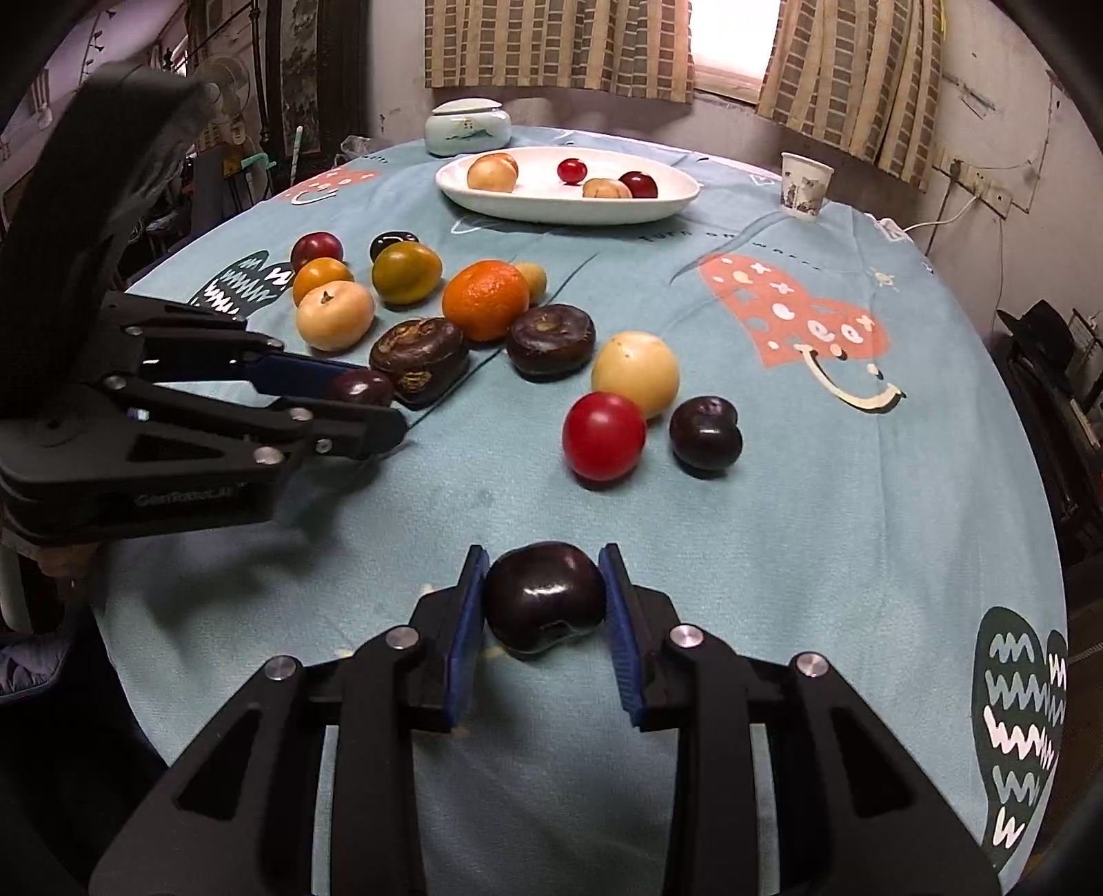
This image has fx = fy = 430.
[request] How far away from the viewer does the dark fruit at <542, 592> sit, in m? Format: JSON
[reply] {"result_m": 0.103}
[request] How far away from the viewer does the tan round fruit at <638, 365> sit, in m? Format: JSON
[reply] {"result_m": 0.158}
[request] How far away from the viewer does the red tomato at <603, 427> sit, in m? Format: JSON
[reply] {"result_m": 0.142}
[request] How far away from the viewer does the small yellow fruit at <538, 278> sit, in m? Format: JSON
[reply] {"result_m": 0.223}
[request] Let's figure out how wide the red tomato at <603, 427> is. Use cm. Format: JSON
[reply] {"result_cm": 2.9}
